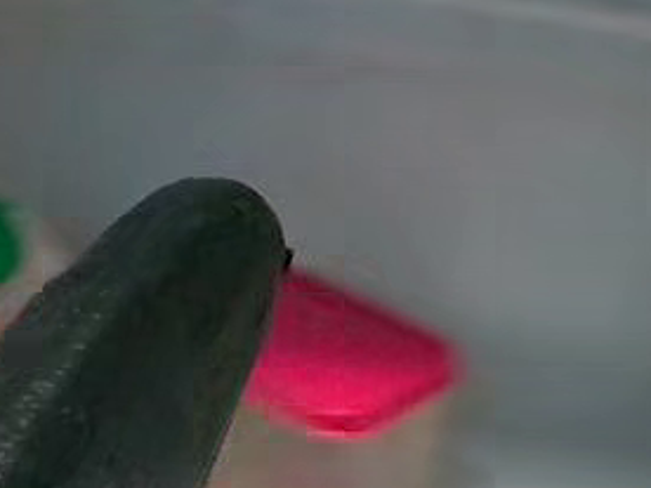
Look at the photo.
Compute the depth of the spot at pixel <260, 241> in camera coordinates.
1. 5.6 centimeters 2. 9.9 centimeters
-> 2
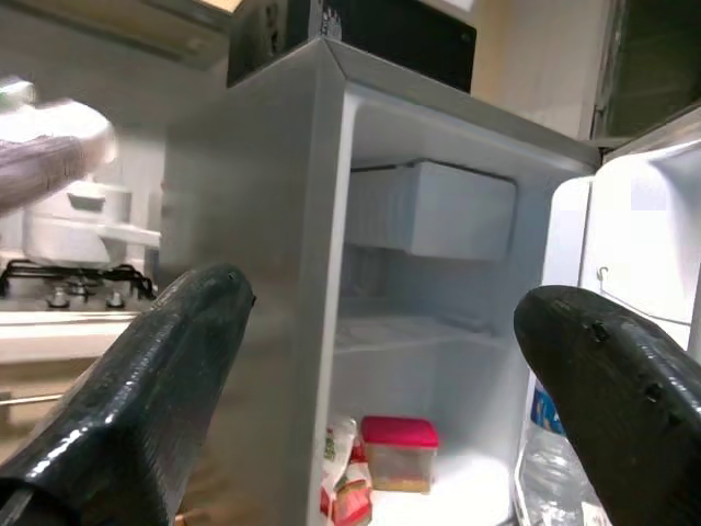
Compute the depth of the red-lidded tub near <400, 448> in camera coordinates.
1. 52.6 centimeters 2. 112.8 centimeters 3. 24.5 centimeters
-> 1
